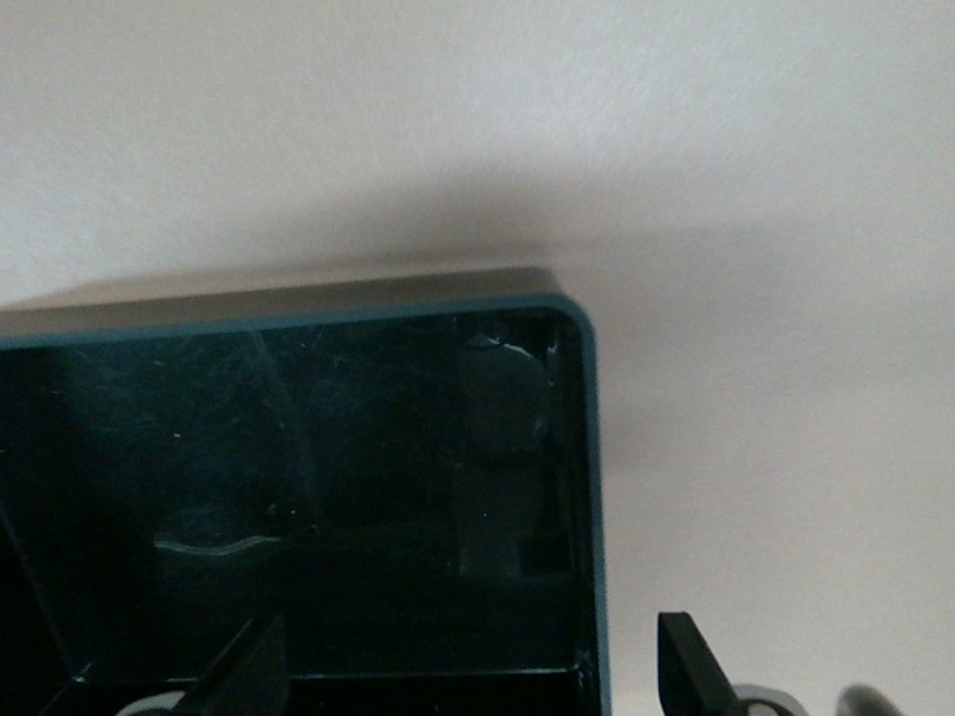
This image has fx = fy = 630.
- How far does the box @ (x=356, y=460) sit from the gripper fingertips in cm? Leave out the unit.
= 16
